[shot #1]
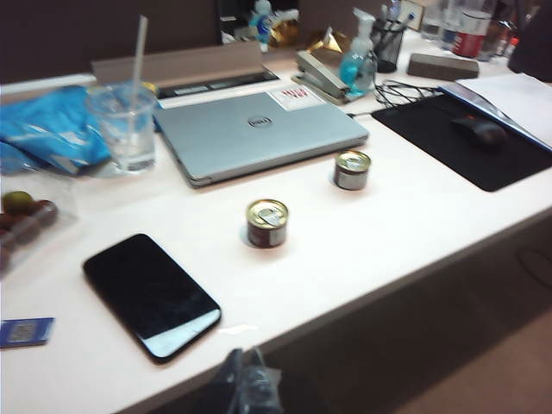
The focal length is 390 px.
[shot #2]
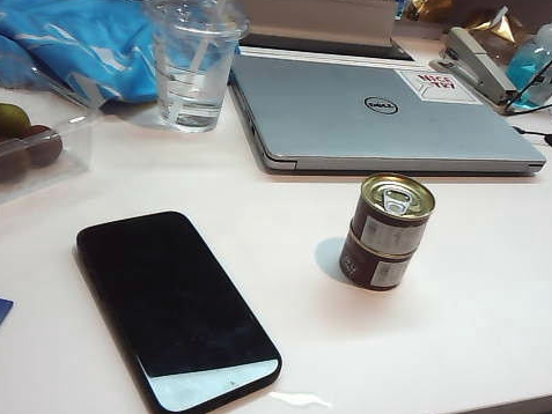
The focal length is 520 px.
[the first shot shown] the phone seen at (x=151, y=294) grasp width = 8.2 cm.
